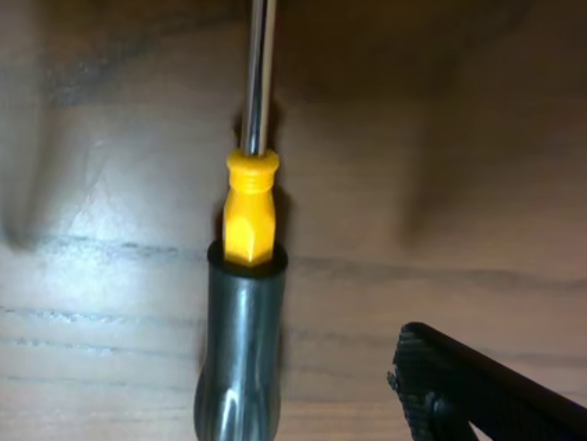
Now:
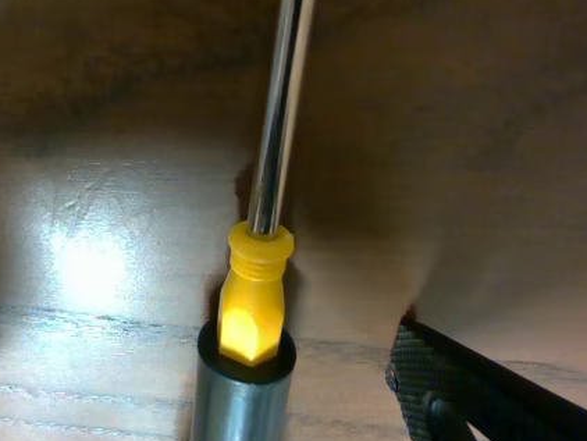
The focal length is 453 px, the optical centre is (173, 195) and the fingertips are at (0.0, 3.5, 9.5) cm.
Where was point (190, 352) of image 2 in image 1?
[201, 274]
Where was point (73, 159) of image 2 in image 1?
[100, 107]
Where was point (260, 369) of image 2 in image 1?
[258, 268]
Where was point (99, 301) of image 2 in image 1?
[124, 229]
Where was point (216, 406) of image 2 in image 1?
[224, 305]
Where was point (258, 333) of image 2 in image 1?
[254, 237]
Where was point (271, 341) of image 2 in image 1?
[266, 245]
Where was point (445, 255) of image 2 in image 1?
[411, 175]
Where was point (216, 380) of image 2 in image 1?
[222, 280]
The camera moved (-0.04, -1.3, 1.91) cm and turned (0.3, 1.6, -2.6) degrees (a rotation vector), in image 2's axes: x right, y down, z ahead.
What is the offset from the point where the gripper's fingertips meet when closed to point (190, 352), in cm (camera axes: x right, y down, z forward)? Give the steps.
Match in image 1: (201, 274)
Lens distortion: small
With the camera's turn undone = (201, 274) rotated by (-0.3, -1.6, 2.6) degrees = (185, 277)
Shift in y = 277 - 352 = -75 px
Pixels from centre = 277 - 195 = 82 px
Depth = (focal length * move down - pixels from centre * move ahead) / shift = (453 * (-1.3) - 82 * 1.91) / (-75) = (-588.9 - 156.62) / (-75) = -745.52 / (-75) = 9.9 cm
Right of the camera = (x - centre x) * depth / focal length = (190 - 173) * 9.9 / 453 = 0.4 cm
Down from the camera = (y - centre y) * depth / focal length = (352 - 195) * 9.9 / 453 = 3.4 cm
From the fingertips = (right, down, depth) - fingertips = (0.4, 3.4, 9.9) - (0.0, 3.5, 9.5) = (0.4, -0.1, 0.4) cm
Between the fingers? yes
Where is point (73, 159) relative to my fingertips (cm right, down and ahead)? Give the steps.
Match in image 1: (100, 107)
Lens distortion: small
With the camera's turn undone = (100, 107) rotated by (-0.3, -1.6, 2.6) degrees = (91, 106)
Shift in y = 106 - 159 = -53 px
Pixels from centre = 106 - 195 = -89 px
Depth = (focal length * move down - pixels from centre * move ahead) / shift = (453 * (-1.3) - (-89) * 1.91) / (-53) = (-588.9 - (-169.99)) / (-53) = -418.91 / (-53) = 7.9 cm
Right of the camera = (x - centre x) * depth / focal length = (73 - 173) * 7.9 / 453 = -1.7 cm
Down from the camera = (y - centre y) * depth / focal length = (159 - 195) * 7.9 / 453 = -0.6 cm
From the fingertips = (right, down, depth) - fingertips = (-1.7, -0.6, 7.9) - (0.0, 3.5, 9.5) = (-1.7, -4.1, -1.6) cm
Between the fingers? no
